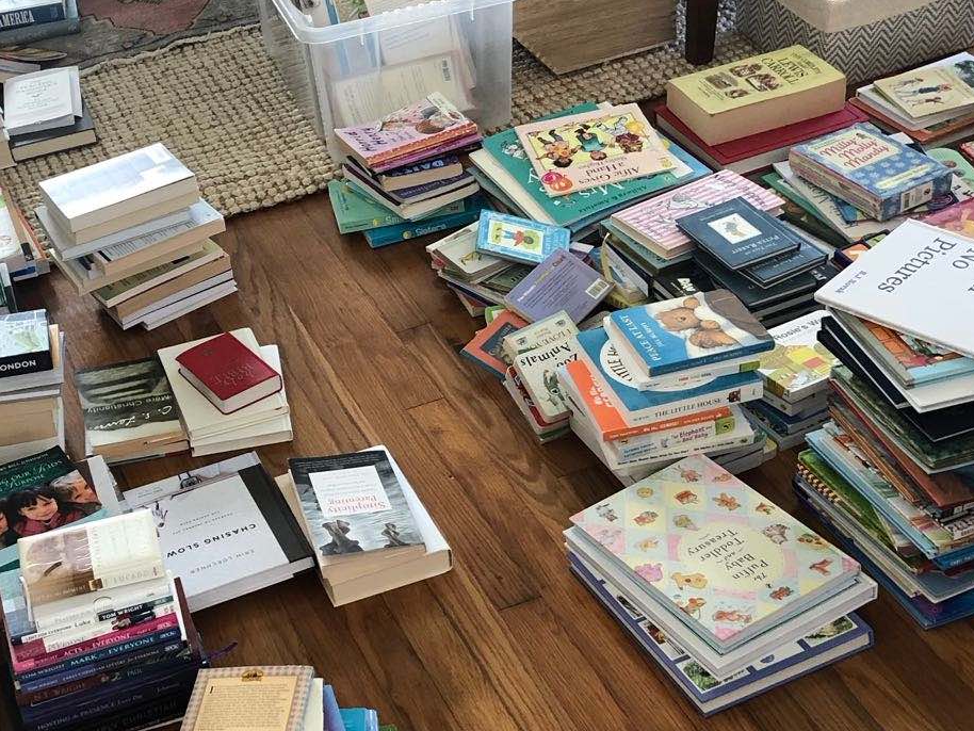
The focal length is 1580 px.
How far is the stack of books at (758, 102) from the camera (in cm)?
272.1
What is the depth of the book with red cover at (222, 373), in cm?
236.2
